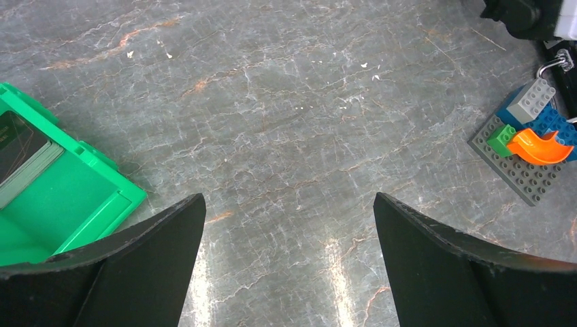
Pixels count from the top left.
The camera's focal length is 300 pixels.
Q1. Does reaching the dark credit card at <22, 139> mean moving the hand left or right? Answer in JSON.
A1. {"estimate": "left"}

Q2. remaining gripper advance to the dark credit card at <22, 139>, in mm? A rough figure will do. Answer in JSON.
A2. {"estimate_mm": 129}

